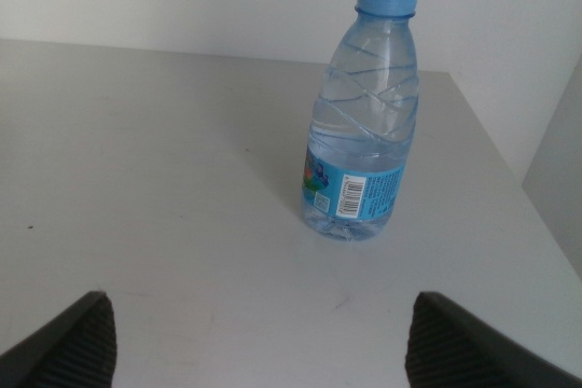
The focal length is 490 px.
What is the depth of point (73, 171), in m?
0.399
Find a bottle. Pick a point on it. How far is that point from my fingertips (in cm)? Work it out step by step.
Where the fingertips would meet: pixel (262, 328), depth ~ 11.9 cm
Bottle: pixel (364, 106), depth ~ 27.7 cm
Ahead = object depth - fingertip depth = 27.7 - 11.9 = 15.8 cm
Right of the fingertips ~ 6.8 cm
Down from the fingertips ~ -8.3 cm
Straight-line distance = sqrt(ahead**2 + right**2 + down**2) = sqrt(15.8**2 + 6.8**2 + (-8.3)**2) = 19.1 cm
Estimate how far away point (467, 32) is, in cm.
55.8
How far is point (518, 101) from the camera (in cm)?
59.3
